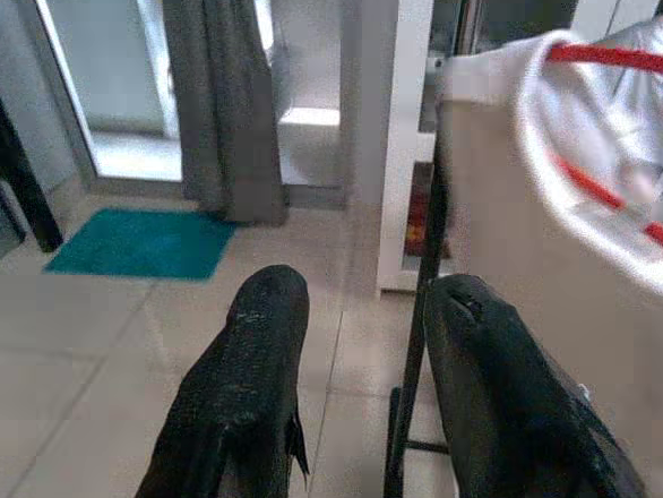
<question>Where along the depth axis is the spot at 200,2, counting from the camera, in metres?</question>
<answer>1.026 metres</answer>
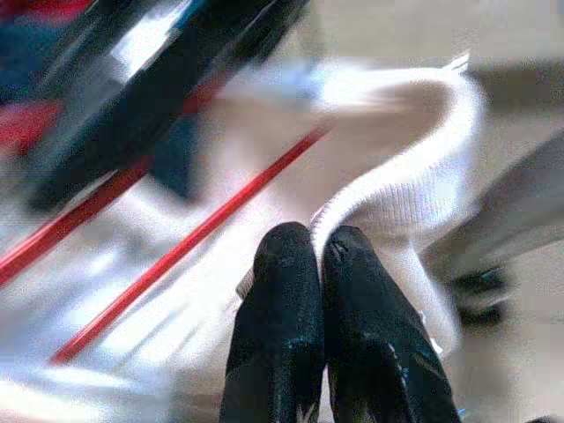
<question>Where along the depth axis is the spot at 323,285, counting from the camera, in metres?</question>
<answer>0.076 metres</answer>
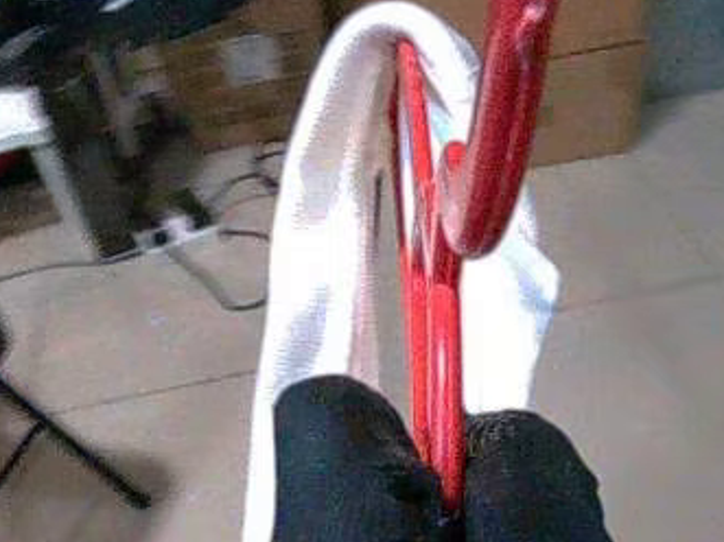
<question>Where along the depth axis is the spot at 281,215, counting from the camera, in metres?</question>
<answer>0.160 metres</answer>
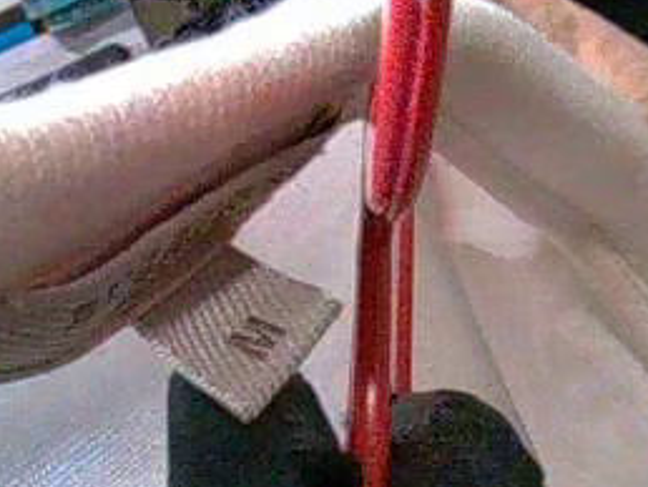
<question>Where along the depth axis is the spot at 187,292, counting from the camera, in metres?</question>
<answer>0.080 metres</answer>
